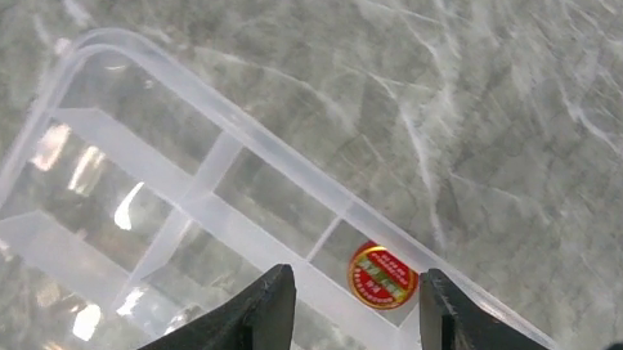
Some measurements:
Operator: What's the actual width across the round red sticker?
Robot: 2.7 cm
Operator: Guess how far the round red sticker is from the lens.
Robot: 18.5 cm
